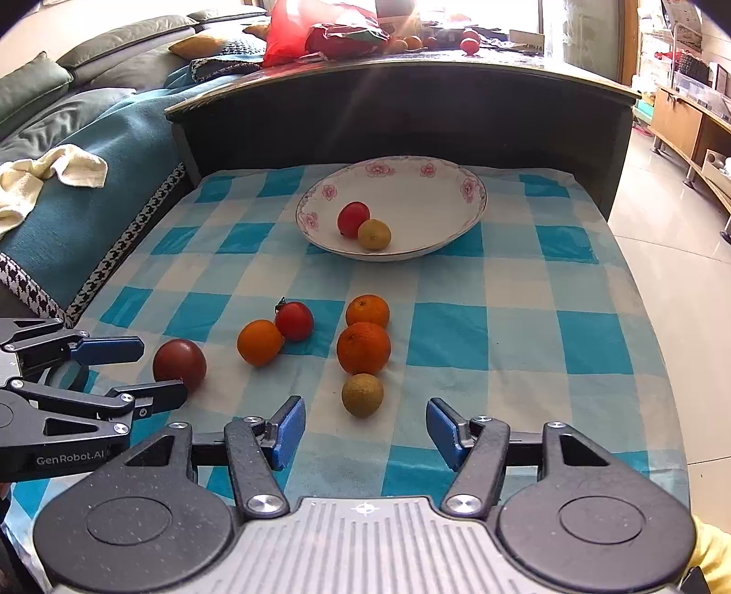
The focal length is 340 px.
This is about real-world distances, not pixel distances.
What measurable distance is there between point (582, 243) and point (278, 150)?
402 mm

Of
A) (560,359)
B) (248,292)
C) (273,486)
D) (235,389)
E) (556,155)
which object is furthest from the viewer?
(556,155)

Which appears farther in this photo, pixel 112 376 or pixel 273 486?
pixel 112 376

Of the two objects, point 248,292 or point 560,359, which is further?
point 248,292

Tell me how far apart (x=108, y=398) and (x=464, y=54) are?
56.7 centimetres

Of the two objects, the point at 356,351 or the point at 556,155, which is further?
the point at 556,155

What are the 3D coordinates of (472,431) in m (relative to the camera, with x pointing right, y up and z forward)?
(0.031, -0.032, 0.093)

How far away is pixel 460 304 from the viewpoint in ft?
0.83

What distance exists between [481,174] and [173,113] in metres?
0.44

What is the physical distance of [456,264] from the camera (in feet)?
0.92

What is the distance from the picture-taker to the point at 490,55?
1.161 feet

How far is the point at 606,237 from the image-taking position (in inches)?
10.79

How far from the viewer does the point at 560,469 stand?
0.06 m

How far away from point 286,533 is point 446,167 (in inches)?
14.45

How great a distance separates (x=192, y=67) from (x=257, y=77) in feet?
1.29

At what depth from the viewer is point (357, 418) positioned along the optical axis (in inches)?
8.14

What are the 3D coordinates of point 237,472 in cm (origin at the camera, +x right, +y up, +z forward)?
(-2.9, -3.3, 6.6)

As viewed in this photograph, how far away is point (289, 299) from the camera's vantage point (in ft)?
0.94

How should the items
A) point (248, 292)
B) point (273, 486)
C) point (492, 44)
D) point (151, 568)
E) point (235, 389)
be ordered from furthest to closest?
point (492, 44) → point (248, 292) → point (235, 389) → point (273, 486) → point (151, 568)

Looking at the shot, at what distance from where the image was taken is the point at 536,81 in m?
0.27

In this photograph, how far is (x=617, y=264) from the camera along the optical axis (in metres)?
0.25

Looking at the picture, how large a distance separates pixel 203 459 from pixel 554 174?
0.45 m

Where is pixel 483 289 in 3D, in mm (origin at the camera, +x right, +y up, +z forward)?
(93, 26, 257)
